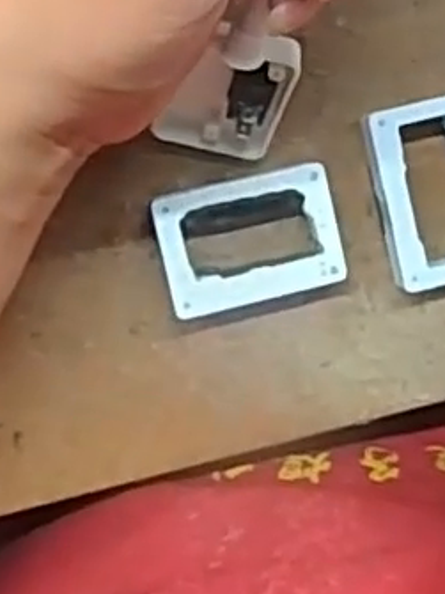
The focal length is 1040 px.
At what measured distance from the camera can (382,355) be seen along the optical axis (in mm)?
355

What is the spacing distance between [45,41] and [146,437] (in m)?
0.159

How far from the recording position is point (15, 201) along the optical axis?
0.878 feet

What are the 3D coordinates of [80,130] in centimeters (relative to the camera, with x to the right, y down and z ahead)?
(-3.6, -4.2, 26.2)

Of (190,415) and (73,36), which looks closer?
(73,36)

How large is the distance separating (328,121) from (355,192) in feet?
0.084

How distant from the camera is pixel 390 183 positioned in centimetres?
33.3

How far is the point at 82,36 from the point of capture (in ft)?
0.749

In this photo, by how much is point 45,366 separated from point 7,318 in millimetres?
20

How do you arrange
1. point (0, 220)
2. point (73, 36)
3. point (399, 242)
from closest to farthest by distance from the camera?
point (73, 36), point (0, 220), point (399, 242)

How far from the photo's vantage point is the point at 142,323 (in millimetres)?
347

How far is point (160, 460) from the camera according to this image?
353 millimetres

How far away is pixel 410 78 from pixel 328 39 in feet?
0.101

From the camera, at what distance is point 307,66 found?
1.107 ft

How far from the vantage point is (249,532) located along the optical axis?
0.336 meters

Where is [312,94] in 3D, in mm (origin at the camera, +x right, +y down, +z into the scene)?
(30, -67, 340)

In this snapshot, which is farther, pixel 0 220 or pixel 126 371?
pixel 126 371

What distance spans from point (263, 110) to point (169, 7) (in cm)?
9.0

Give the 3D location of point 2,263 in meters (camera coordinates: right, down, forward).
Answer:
(-0.057, -0.009, 0.278)

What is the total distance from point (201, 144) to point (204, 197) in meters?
0.018

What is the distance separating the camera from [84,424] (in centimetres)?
35.0

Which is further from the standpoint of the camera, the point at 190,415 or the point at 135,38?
the point at 190,415

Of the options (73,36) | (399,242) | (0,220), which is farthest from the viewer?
(399,242)
